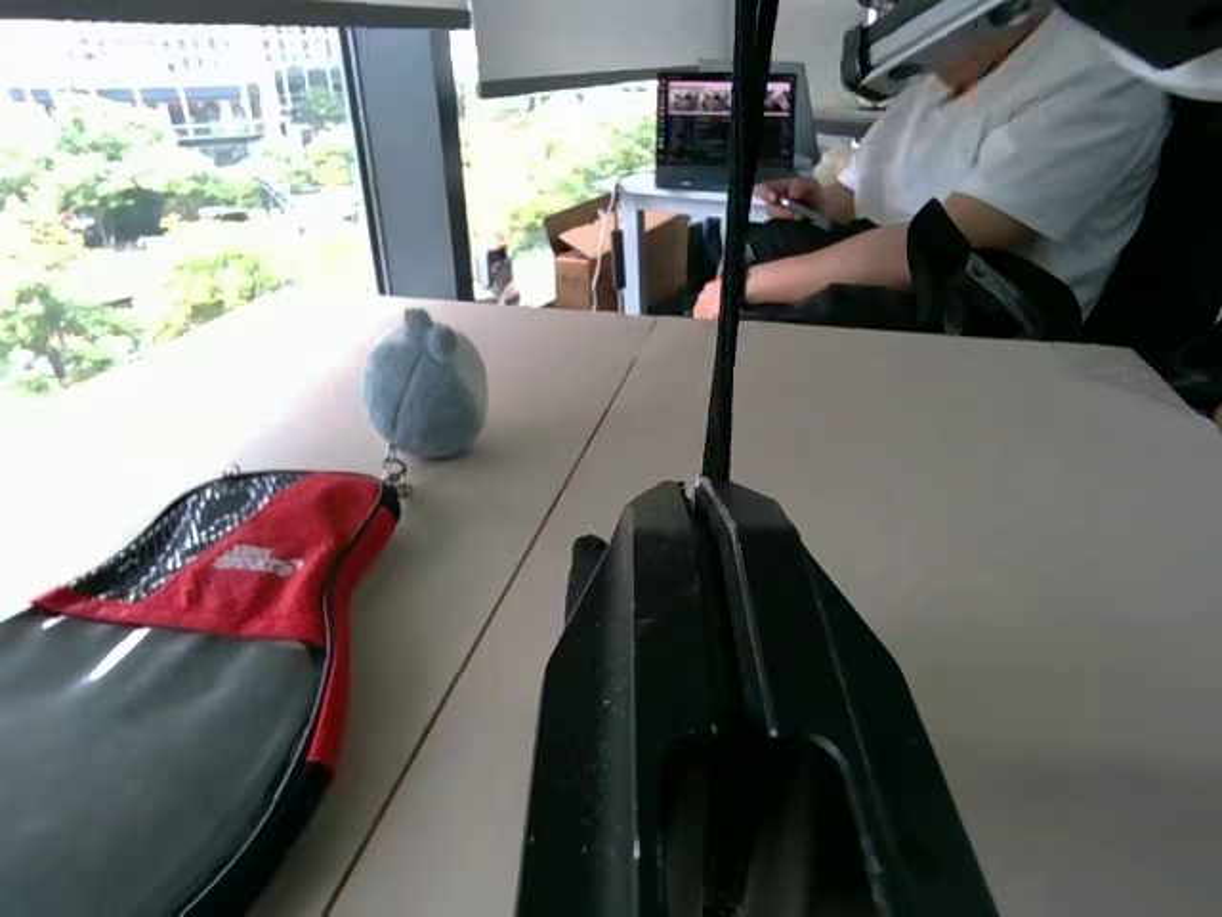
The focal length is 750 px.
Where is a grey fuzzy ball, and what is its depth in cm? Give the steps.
Position in the image: (422, 383)
Opposite edges: (390, 448), (461, 333)
Span in the image = √((461 − 390)² + (448 − 333)²) = 135 px
Real span ≈ 7.4 cm
Distance from the camera = focal length × real span ÷ span in the image = 750 × 7.4 ÷ 135 = 41.1 cm
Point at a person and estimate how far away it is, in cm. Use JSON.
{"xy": [953, 174], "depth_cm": 87.2}
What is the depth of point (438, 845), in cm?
22.7
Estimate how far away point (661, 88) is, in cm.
111.5
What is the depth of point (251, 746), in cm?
23.7
